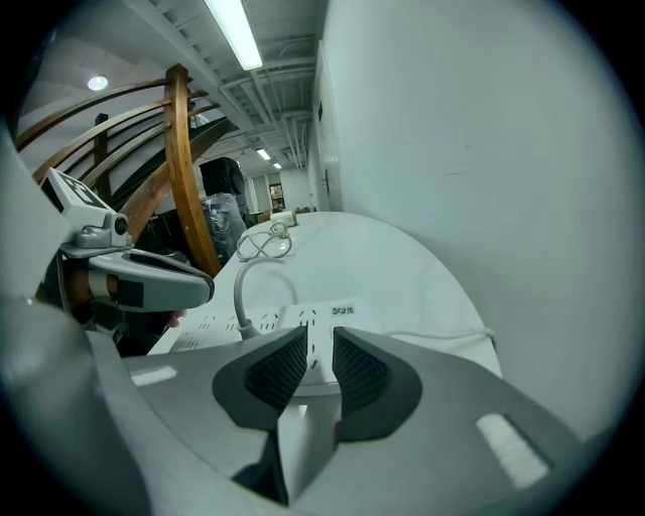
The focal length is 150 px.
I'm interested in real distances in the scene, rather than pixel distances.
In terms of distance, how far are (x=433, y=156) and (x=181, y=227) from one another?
1.68 m

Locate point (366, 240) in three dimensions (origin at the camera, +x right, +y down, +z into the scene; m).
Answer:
(0.123, -0.039, 0.399)

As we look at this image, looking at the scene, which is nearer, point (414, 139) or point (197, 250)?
point (414, 139)

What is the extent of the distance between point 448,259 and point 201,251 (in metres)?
1.53

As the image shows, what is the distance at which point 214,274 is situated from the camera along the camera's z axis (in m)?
1.22

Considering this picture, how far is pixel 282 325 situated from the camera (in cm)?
14.3

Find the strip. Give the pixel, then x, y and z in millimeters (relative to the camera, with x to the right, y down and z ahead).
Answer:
(343, 309), at (24, 57, 153)

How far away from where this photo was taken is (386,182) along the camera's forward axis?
0.46 metres

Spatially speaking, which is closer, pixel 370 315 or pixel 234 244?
pixel 370 315

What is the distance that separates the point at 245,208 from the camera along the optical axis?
8.318 ft

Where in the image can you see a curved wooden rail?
(147,201)

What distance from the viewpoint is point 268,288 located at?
0.838 ft

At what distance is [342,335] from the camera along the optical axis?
94 millimetres

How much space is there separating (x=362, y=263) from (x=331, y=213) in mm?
613

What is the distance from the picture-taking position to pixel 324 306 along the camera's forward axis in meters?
0.16

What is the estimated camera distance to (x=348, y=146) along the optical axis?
733mm

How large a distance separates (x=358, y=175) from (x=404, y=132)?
40.1 cm

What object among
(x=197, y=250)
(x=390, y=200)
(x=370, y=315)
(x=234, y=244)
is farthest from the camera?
(x=234, y=244)

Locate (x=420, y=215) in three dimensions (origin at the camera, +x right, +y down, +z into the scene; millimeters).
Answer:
(250, -99, 335)
